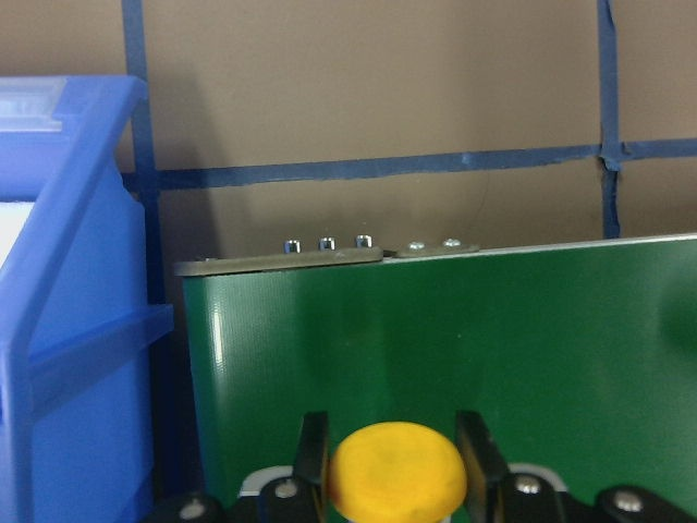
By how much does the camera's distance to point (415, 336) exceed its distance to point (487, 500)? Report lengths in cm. about 7.9 centimeters
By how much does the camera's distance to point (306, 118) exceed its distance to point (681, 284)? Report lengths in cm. about 5.8 centimeters
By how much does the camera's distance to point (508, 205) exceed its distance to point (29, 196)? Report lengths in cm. about 4.5 centimeters
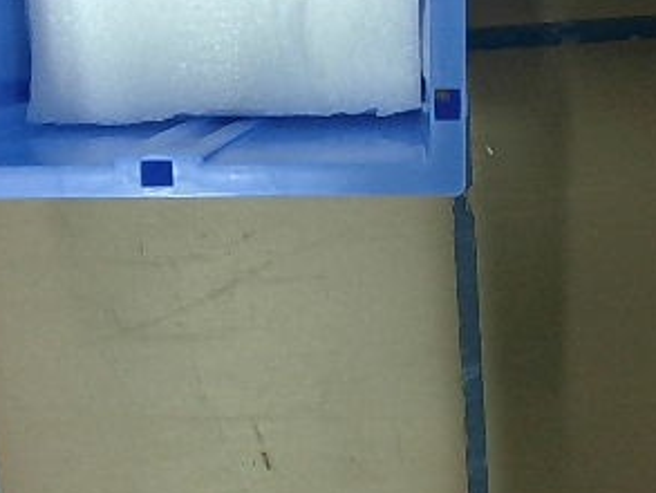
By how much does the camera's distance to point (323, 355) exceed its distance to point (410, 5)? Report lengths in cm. about 7.0 centimeters
